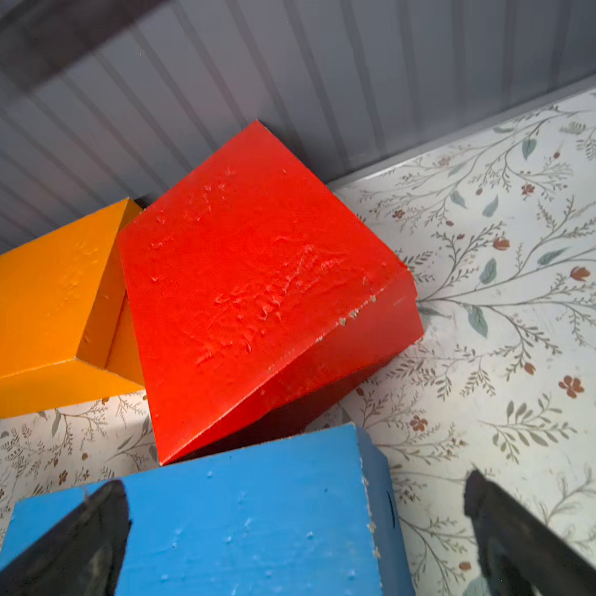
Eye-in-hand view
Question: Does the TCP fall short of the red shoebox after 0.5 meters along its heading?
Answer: No

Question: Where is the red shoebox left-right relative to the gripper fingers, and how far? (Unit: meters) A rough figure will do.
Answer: left: 0.03

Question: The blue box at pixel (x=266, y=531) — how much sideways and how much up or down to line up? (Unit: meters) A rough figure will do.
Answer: left: 0.03, then down: 0.13

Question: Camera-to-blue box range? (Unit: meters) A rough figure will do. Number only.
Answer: 0.22

